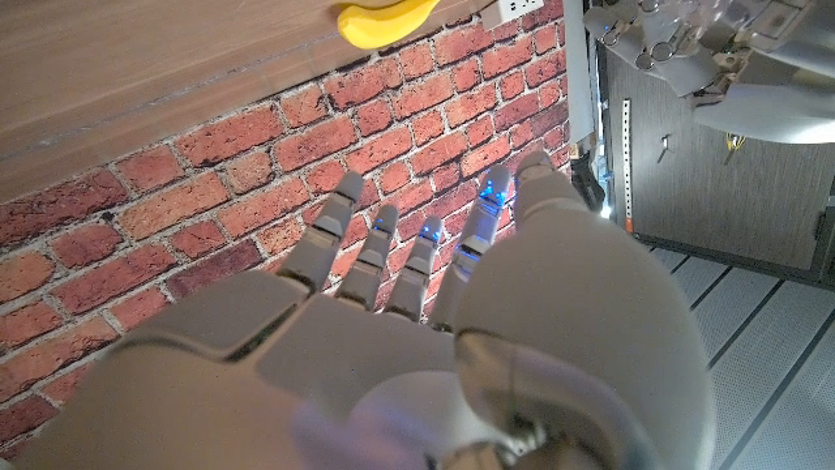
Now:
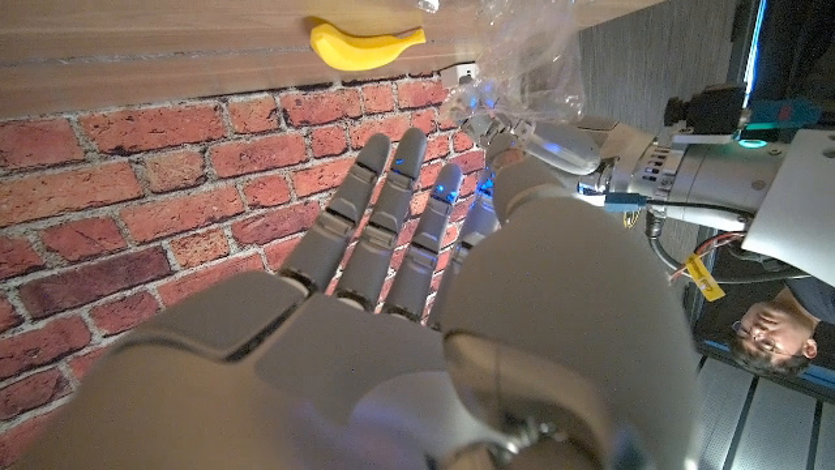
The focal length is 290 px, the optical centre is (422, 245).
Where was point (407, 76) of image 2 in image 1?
[444, 27]
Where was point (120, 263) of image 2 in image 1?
[225, 255]
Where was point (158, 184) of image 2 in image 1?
[239, 186]
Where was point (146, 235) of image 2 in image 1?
[239, 231]
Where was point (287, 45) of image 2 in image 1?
[320, 36]
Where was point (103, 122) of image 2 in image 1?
[191, 141]
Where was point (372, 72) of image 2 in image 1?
[405, 37]
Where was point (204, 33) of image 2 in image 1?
[247, 49]
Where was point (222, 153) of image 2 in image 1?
[283, 149]
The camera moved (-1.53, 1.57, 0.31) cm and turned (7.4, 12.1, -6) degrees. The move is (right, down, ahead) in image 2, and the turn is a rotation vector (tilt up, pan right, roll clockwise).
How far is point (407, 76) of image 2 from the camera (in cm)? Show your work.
Same point in image 1: (444, 27)
Lens distortion: small, but non-square pixels can throw off triangulation
Depth by eye ≈ 76.3 cm
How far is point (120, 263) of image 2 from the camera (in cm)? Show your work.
Same point in image 1: (225, 255)
Lens distortion: small
Without the rotation = (225, 255) rotated by (-7.4, -12.1, 6) degrees = (114, 270)
Disparity in y = 270 - 263 = 7 px, too small to triangulate
Depth by eye ≈ 50.9 cm
